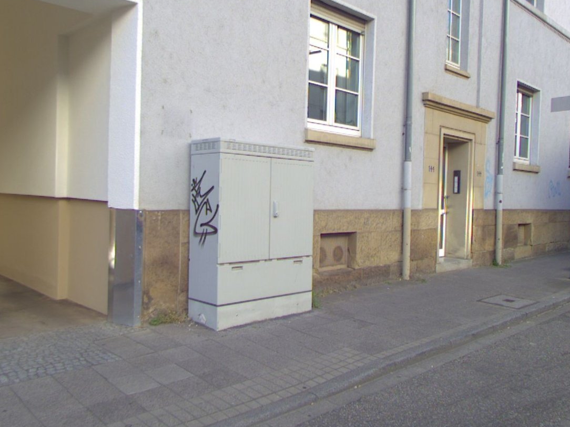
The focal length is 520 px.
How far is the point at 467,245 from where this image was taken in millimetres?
10238

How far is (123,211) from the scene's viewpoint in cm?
512

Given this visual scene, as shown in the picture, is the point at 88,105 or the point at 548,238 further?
the point at 548,238

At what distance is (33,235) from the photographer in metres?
6.80

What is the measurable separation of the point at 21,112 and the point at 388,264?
570 cm

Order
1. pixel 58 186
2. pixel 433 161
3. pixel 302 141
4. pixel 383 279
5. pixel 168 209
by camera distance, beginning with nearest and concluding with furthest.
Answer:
pixel 168 209 < pixel 58 186 < pixel 302 141 < pixel 383 279 < pixel 433 161

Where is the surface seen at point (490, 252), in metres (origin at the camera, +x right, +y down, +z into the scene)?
(4.16, 0.75, 10.77)

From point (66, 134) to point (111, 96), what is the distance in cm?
127

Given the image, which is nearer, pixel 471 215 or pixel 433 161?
pixel 433 161

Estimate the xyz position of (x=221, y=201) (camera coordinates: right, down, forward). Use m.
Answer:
(-0.62, -0.11, 5.04)

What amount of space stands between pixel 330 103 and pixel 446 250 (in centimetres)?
460

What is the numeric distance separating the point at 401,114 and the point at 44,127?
5.23 metres

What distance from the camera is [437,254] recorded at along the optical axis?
9.33 meters

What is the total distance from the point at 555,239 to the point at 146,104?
1193 cm

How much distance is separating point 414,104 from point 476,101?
2525mm

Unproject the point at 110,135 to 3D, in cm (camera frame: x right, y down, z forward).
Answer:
(-178, -77, 523)

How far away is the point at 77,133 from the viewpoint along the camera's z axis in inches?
233

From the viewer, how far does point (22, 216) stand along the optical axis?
23.3 feet

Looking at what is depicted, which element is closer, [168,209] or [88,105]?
[168,209]

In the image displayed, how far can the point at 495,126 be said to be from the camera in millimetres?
10793

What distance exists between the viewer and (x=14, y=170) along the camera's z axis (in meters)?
7.11

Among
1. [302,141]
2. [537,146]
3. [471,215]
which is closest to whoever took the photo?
[302,141]

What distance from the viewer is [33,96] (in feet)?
21.6
